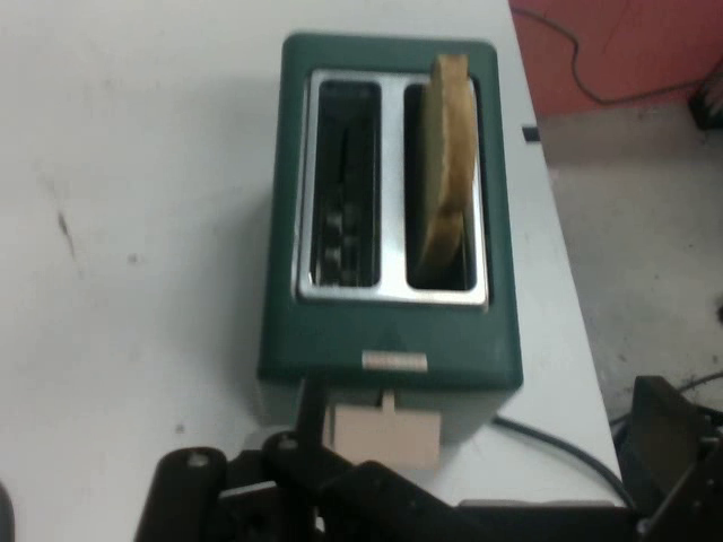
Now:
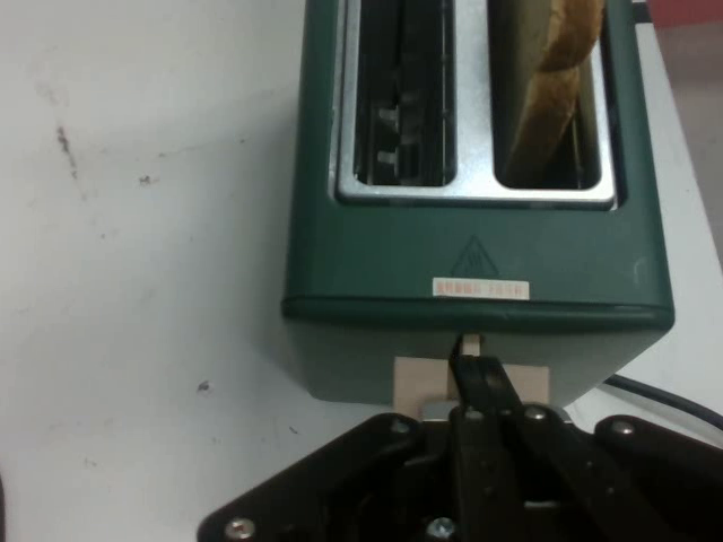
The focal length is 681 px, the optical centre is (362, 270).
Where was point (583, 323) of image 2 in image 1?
[463, 385]
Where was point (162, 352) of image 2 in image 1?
[146, 403]
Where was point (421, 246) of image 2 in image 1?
[356, 331]
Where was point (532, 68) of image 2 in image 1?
[432, 212]
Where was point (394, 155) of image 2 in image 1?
[338, 251]
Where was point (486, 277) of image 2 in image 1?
[399, 353]
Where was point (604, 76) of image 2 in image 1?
[482, 212]
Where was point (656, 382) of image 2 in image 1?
[537, 426]
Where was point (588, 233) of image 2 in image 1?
[467, 323]
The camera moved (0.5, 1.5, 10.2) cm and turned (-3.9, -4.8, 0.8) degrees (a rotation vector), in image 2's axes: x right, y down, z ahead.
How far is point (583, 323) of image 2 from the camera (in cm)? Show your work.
Match in image 1: (463, 385)
Lens distortion: small
Without the rotation = (463, 385) rotated by (3.9, 4.8, -0.8) degrees = (522, 337)
Shift in x = 522 - 583 = -61 px
Pixels from centre = 522 - 362 = 160 px
Depth = (focal length * move right - pixels from centre * move ahead) / shift = (681 * 0.5 - 160 * 10.2) / (-61) = (340.5 - 1632) / (-61) = -1291.5 / (-61) = 21.2 cm
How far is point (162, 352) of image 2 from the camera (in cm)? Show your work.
Match in image 1: (146, 403)
Lens distortion: small
Without the rotation = (146, 403) rotated by (3.9, 4.8, -0.8) degrees = (211, 356)
Shift in x = 211 - 162 = 49 px
Pixels from centre = 211 - 362 = -151 px
Depth = (focal length * move right - pixels from centre * move ahead) / shift = (681 * 0.5 - (-151) * 10.2) / 49 = (340.5 - (-1540.2)) / 49 = 1880.7 / 49 = 38.4 cm
